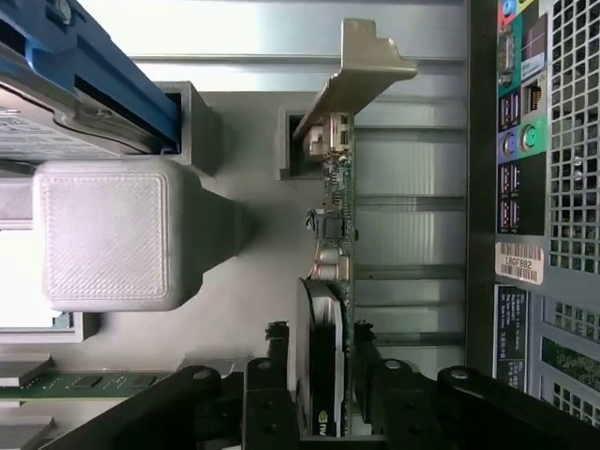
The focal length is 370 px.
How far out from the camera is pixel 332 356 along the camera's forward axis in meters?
0.132

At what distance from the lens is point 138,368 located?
207mm

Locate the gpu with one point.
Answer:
(336, 202)

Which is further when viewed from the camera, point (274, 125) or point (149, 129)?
point (274, 125)

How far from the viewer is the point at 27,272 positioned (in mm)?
189

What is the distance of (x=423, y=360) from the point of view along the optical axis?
215 mm

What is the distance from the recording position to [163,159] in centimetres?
6.9

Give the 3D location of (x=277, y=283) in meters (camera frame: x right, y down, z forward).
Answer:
(-0.012, 0.030, 0.209)

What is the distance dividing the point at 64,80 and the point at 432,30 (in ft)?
0.647

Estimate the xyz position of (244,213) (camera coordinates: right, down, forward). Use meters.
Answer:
(-0.031, -0.009, 0.207)

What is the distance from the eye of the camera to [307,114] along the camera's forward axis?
5.22 inches

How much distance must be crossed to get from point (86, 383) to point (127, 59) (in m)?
0.163

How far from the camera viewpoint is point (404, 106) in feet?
0.693

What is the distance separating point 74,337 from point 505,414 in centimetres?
20.0

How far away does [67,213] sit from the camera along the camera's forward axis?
0.066 metres

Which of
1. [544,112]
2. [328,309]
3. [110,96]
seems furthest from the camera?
[544,112]

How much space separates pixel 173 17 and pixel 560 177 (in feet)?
0.702
